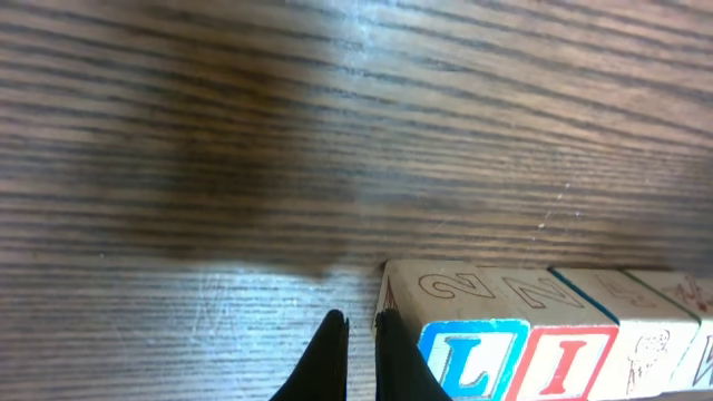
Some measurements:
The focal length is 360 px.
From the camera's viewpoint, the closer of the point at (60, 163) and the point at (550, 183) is the point at (60, 163).
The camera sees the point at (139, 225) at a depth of nine centimetres.
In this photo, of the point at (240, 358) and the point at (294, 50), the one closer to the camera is the point at (294, 50).
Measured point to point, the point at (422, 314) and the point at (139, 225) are seven centimetres apart.
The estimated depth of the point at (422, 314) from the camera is nine centimetres.
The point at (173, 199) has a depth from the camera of nine centimetres.
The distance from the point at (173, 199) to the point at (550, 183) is eleven centimetres.
